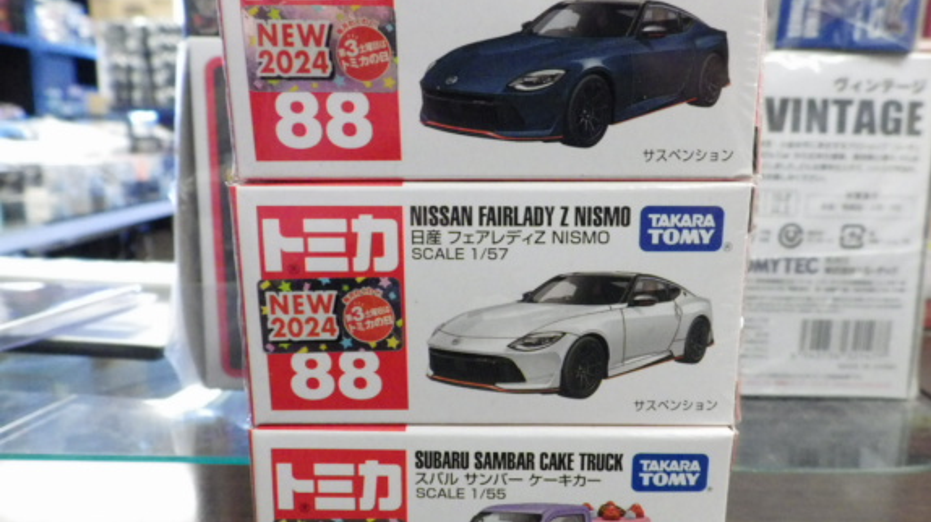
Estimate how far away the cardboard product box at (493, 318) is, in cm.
13.8
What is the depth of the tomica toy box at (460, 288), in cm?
13.8
